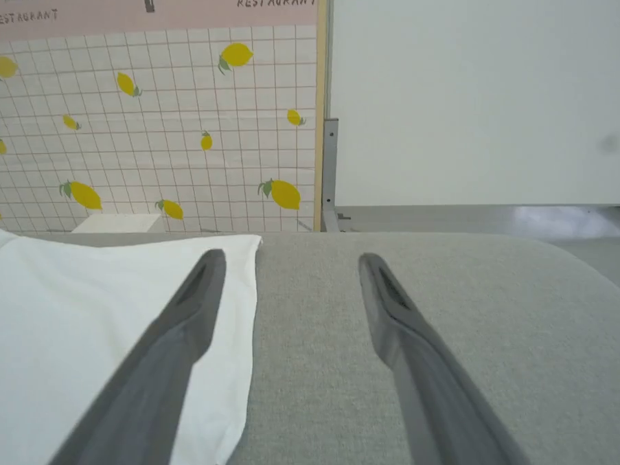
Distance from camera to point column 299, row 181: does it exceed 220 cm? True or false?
false
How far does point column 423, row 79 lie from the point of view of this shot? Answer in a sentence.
It's 95.5 cm away.
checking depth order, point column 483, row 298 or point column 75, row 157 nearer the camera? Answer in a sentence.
That's point column 483, row 298.
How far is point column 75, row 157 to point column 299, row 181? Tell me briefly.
Roughly 62.7 cm.
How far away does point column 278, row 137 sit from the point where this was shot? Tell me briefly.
Maybe 86.5 cm.
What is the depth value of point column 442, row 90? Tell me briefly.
97.3 cm from the camera.
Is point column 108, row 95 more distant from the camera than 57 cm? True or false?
true
